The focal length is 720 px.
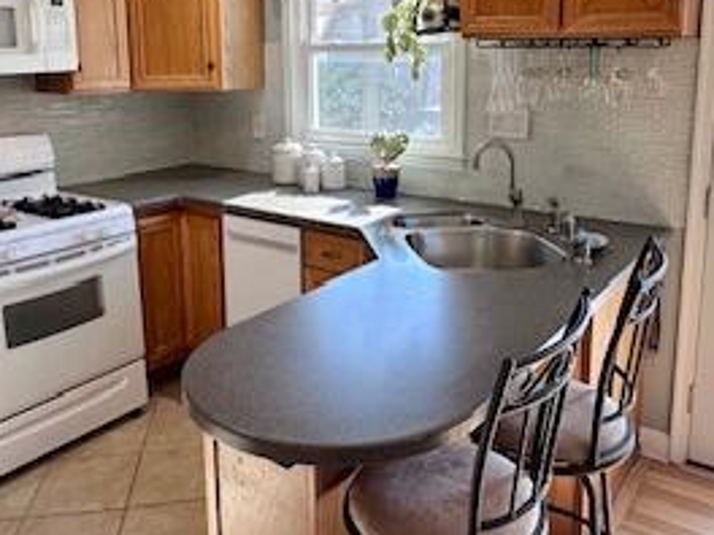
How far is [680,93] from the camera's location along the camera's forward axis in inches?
94.8

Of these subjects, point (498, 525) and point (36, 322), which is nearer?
point (498, 525)

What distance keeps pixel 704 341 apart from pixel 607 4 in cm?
126

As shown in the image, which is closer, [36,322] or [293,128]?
[36,322]

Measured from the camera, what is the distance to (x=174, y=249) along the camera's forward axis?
10.9 feet

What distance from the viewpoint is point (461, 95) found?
9.66 feet

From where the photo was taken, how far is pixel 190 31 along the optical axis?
129 inches

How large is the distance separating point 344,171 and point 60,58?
1325mm

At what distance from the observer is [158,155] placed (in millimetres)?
3905

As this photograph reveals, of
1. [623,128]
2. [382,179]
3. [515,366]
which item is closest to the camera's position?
[515,366]

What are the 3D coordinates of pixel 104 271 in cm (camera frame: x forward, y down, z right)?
(292, -1, -102)

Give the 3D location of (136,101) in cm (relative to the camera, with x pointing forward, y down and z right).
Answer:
(373, -90, -117)

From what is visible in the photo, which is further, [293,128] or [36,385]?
[293,128]

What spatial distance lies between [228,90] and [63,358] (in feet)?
5.01

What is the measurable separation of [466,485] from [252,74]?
2.56 metres

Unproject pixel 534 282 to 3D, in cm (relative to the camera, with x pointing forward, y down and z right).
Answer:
(198, 3, 49)

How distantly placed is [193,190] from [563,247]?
1.77 metres

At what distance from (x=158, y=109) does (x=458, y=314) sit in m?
2.66

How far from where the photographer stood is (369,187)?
3.36 meters

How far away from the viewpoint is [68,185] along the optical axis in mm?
3511

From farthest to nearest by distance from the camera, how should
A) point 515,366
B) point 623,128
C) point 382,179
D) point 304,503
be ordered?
point 382,179, point 623,128, point 304,503, point 515,366

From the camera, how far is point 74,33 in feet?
9.74

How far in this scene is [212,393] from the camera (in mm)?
1388
